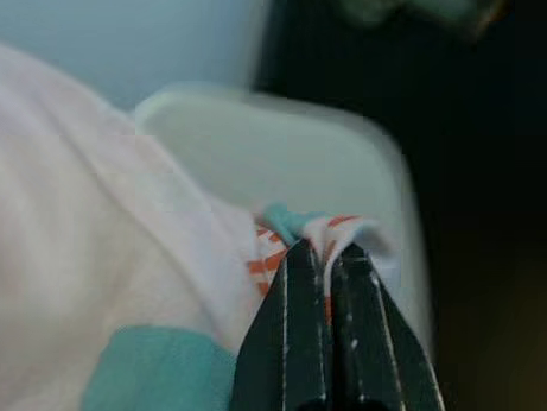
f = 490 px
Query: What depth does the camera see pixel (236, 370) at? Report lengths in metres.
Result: roughly 0.072 meters
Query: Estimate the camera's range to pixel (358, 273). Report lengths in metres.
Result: roughly 0.085 meters
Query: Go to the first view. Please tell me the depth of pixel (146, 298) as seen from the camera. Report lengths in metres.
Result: roughly 0.096 meters
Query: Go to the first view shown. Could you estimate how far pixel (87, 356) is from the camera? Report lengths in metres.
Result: roughly 0.086 meters
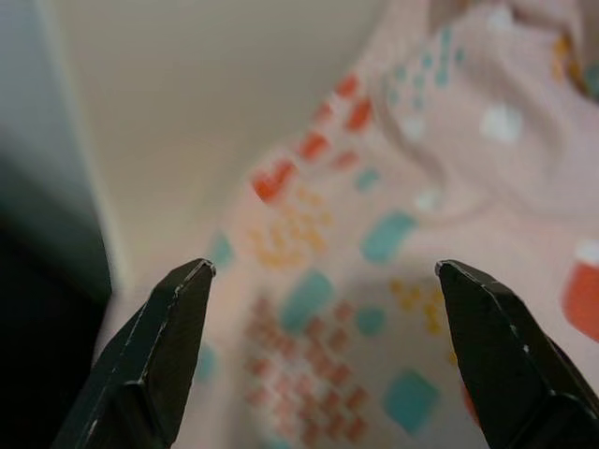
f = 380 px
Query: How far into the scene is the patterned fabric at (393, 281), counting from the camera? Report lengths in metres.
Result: roughly 0.140 meters
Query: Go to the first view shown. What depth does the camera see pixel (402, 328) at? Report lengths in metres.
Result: roughly 0.076 meters
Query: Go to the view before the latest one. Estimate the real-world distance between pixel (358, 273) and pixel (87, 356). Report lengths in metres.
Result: roughly 0.050 meters
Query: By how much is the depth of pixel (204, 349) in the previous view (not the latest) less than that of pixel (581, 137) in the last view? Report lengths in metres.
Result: 0.069 meters
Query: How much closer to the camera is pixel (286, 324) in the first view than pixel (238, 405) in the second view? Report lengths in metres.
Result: 0.066 meters
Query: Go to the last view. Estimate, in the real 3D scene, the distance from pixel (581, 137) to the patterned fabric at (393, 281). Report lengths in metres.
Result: roughly 0.101 meters
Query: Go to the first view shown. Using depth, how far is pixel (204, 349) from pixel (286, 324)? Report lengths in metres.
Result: roughly 0.020 meters
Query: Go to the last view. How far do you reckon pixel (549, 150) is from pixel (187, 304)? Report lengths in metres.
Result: roughly 0.157 meters
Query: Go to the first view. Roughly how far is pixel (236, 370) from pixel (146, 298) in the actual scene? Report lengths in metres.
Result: roughly 0.032 meters
